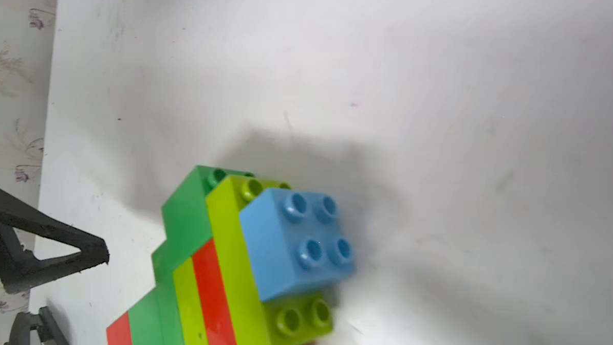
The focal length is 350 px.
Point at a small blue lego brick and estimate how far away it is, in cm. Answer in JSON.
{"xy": [300, 252], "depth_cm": 11.1}
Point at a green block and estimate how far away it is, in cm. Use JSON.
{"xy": [184, 275], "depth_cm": 14.8}
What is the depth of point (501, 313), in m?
0.10
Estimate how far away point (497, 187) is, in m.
0.10
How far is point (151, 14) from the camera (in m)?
0.27
